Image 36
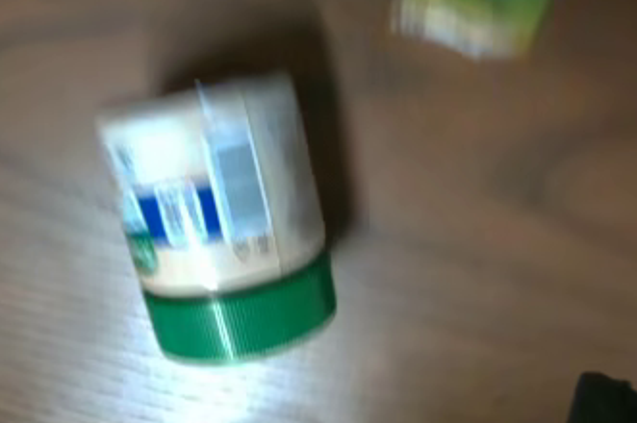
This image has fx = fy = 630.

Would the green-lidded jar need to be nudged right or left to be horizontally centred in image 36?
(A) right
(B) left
(A) right

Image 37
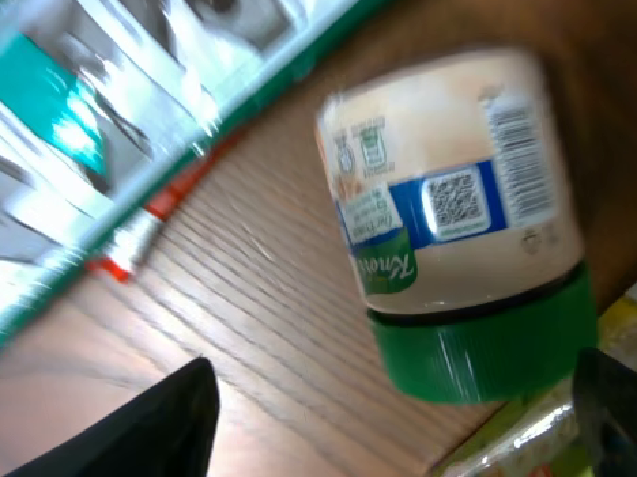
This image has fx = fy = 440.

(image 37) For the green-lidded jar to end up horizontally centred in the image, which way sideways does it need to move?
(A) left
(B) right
(A) left

